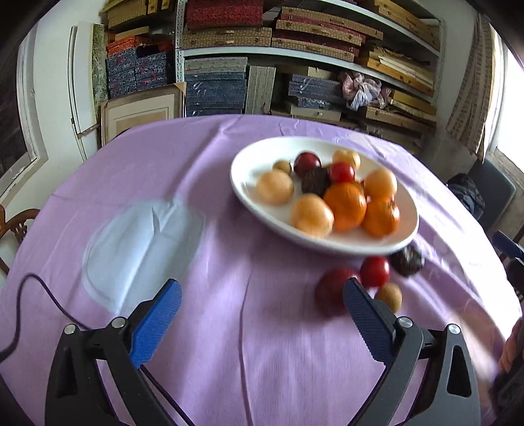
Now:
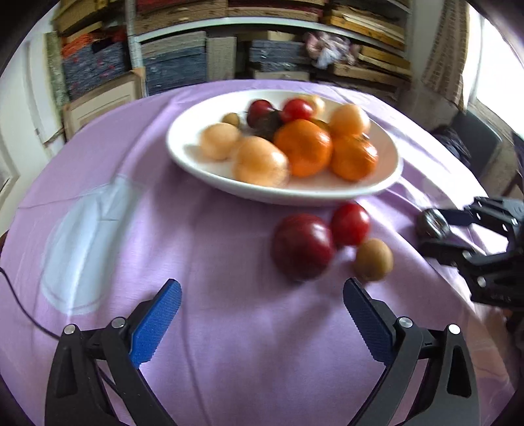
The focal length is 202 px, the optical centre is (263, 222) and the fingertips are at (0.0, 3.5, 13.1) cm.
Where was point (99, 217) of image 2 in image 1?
[155, 230]
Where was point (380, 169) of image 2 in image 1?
[401, 228]
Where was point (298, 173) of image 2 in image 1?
[339, 228]
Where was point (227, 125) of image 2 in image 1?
[282, 173]
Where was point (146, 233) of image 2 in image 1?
[211, 257]
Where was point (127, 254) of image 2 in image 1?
[194, 272]
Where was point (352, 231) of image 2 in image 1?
[376, 277]
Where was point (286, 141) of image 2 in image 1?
[333, 200]
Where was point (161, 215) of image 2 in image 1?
[225, 244]
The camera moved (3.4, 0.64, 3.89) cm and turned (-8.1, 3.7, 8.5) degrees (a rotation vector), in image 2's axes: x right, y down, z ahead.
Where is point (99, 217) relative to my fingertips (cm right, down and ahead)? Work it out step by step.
In image 1: (155, 230)
Lens distortion: too large to triangulate
Depth by eye ≈ 15.4 cm
Right of the camera ≈ -16.5 cm
Down from the camera ≈ -0.6 cm
Offset = (right, down, depth) - fingertips = (-16.5, -0.6, 15.4) - (0.0, 3.5, 13.1) = (-16.5, -4.1, 2.3) cm
Between the fingers? no
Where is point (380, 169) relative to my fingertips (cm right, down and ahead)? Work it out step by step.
In image 1: (401, 228)
Lens distortion: too large to triangulate
Depth by eye ≈ 17.2 cm
Right of the camera ≈ 11.8 cm
Down from the camera ≈ -5.3 cm
Offset = (right, down, depth) - fingertips = (11.8, -5.3, 17.2) - (0.0, 3.5, 13.1) = (11.8, -8.8, 4.1) cm
Between the fingers? no
